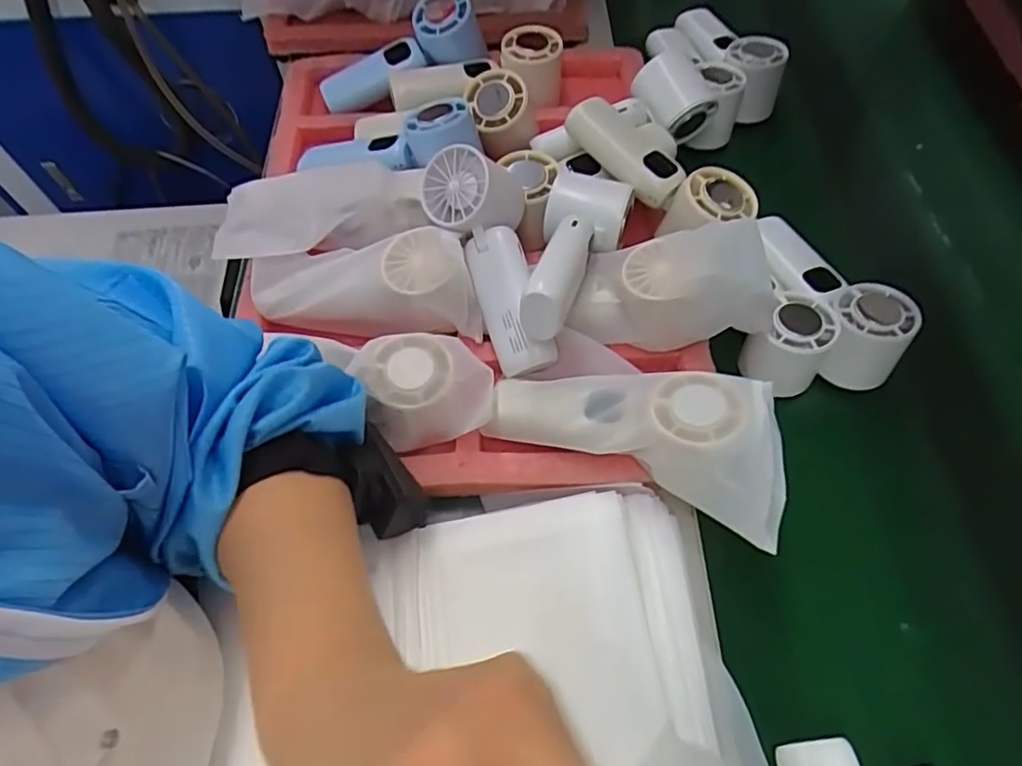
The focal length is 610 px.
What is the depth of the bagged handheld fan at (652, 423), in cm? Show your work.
Edge pixels: (494, 384), (785, 504)
Physical size ≈ 18.8 cm
Apparent size = sqrt((785 - 494)^2 + (504 - 384)^2) = 315 px
Distance from the camera = focal length * physical size / apparent size = 610 * 18.8 / 315 = 36.4 cm
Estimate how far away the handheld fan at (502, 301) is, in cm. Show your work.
Edge pixels: (480, 227), (532, 372)
Physical size ≈ 10.4 cm
Apparent size = sqrt((532 - 480)^2 + (372 - 227)^2) = 154 px
Distance from the camera = focal length * physical size / apparent size = 610 * 10.4 / 154 = 41.2 cm
